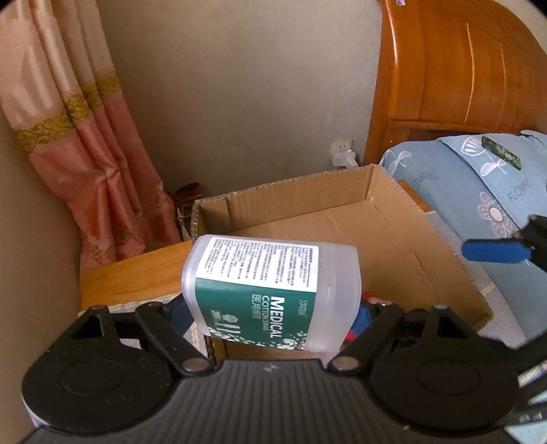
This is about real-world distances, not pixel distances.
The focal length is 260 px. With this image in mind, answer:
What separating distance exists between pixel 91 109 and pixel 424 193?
0.778 meters

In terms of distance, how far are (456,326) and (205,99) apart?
0.774m

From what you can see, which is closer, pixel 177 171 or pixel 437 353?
pixel 437 353

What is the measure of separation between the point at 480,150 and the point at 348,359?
82.2cm

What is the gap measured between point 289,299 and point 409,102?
2.408ft

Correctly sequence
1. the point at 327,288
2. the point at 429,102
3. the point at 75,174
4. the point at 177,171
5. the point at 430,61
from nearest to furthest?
1. the point at 327,288
2. the point at 75,174
3. the point at 430,61
4. the point at 429,102
5. the point at 177,171

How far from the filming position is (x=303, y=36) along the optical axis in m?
0.577

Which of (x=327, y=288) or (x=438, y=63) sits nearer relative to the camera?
(x=327, y=288)

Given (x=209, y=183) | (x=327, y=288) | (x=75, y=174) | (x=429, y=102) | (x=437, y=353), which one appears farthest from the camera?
(x=209, y=183)

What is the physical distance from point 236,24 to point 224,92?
8.45 inches

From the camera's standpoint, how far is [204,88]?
64.1 cm

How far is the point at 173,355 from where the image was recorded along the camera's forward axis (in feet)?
0.207

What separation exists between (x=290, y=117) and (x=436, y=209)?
52.8cm

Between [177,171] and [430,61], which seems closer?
[430,61]

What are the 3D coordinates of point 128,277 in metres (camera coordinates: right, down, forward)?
(-0.191, 0.064, 0.302)

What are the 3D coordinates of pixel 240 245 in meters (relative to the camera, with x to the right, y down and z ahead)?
(-0.014, 0.007, 0.118)

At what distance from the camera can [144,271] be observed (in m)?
0.309

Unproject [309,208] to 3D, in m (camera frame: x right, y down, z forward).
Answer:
(0.054, -0.029, 0.346)

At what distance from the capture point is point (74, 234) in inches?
19.98

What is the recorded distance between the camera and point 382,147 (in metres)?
0.707

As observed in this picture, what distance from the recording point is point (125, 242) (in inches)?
20.75

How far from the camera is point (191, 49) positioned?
54.4cm

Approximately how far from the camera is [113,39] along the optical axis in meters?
0.440
